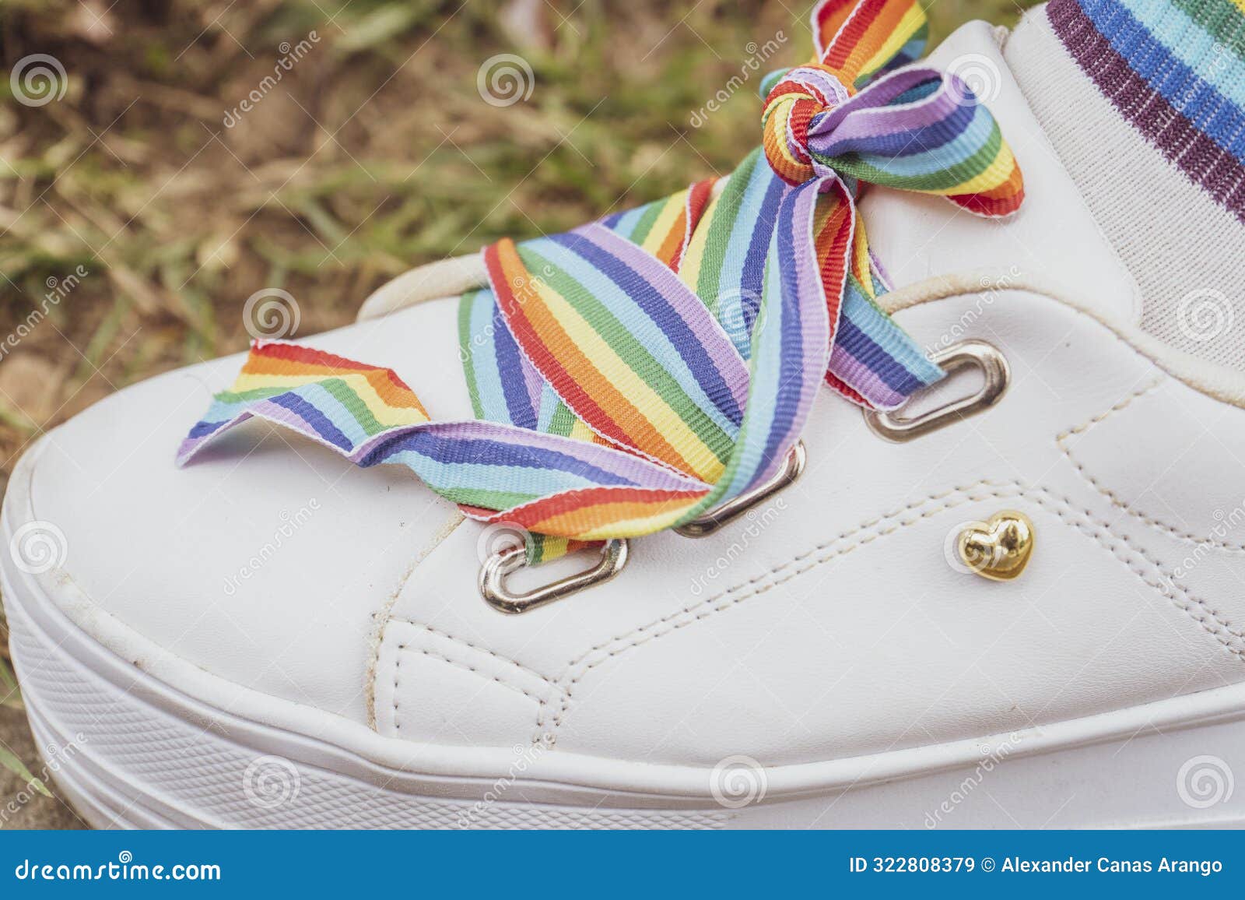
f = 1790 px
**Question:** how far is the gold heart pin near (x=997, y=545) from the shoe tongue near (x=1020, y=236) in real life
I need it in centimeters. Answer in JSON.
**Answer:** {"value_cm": 5}

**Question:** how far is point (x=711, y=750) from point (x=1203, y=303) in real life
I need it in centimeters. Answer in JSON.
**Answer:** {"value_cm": 10}

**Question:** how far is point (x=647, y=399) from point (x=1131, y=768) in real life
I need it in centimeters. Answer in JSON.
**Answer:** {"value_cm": 10}

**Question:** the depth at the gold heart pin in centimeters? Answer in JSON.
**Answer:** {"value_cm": 27}

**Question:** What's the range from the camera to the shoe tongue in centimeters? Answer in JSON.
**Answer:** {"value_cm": 27}

